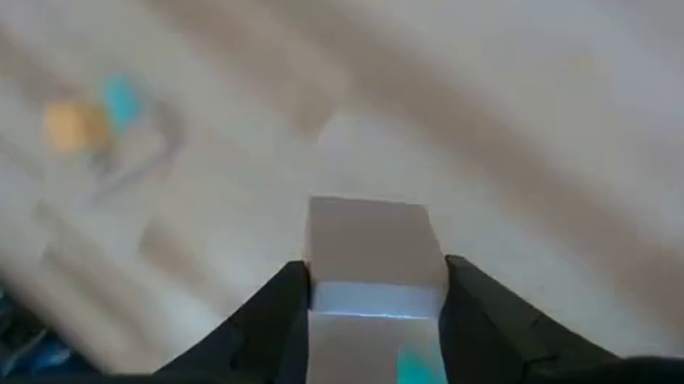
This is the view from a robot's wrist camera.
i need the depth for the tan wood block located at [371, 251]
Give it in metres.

approximately 0.104 metres

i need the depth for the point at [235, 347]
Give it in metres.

approximately 0.065 metres

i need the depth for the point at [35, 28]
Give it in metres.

approximately 0.345 metres

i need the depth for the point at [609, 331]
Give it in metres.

approximately 0.289 metres

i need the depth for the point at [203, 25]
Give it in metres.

approximately 0.305 metres

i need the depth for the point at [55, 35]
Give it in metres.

approximately 0.342 metres

